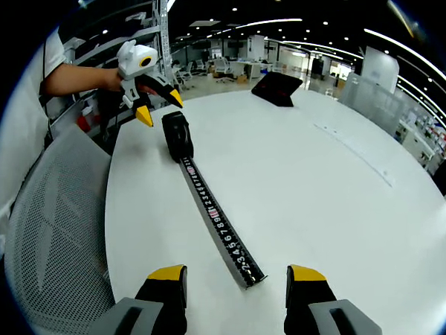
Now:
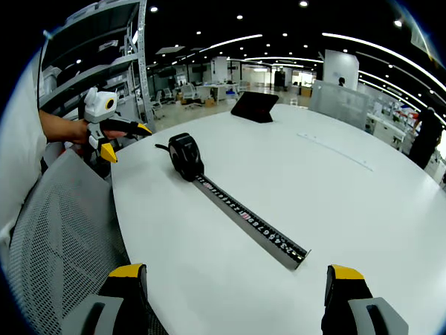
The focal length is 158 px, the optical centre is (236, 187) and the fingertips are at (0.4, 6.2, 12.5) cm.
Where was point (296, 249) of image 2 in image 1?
[253, 268]
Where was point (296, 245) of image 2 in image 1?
[254, 263]
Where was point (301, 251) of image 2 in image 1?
[257, 272]
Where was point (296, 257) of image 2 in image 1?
[251, 277]
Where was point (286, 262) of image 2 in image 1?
[239, 278]
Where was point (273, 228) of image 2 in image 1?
[236, 236]
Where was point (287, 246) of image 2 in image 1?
[244, 261]
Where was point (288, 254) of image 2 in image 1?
[240, 272]
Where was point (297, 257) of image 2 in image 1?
[251, 278]
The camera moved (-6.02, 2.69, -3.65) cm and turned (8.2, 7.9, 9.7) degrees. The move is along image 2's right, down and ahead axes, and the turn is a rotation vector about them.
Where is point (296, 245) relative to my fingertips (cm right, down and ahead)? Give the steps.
Same point in image 1: (254, 263)
Lens distortion: small
With the camera's turn undone = (254, 263) rotated by (-8.2, -7.9, -9.7) degrees = (248, 289)
Shift in x = 248 - 296 = -48 px
Pixels from centre = 248 - 236 = 12 px
Depth = (focal length * move right - pixels from centre * move ahead) / shift = (158 * (-6.02) - 12 * (-3.65)) / (-48) = (-951.16 - (-43.8)) / (-48) = -907.36 / (-48) = 18.9 cm
Right of the camera ~ 7.9 cm
Down from the camera ~ 7.6 cm
Offset = (right, down, depth) - fingertips = (7.9, 7.6, 18.9) - (0.4, 6.2, 12.5) = (7.5, 1.4, 6.4) cm
If I closed now, would that point be between the fingertips? no
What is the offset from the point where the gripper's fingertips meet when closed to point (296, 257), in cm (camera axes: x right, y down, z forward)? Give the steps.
Same point in image 1: (251, 277)
Lens distortion: too large to triangulate
Depth by eye ~ 16.7 cm
Right of the camera ~ 7.2 cm
Down from the camera ~ 8.3 cm
Offset = (right, down, depth) - fingertips = (7.2, 8.3, 16.7) - (0.4, 6.2, 12.5) = (6.8, 2.1, 4.2) cm
If I closed now, would that point be between the fingertips? no
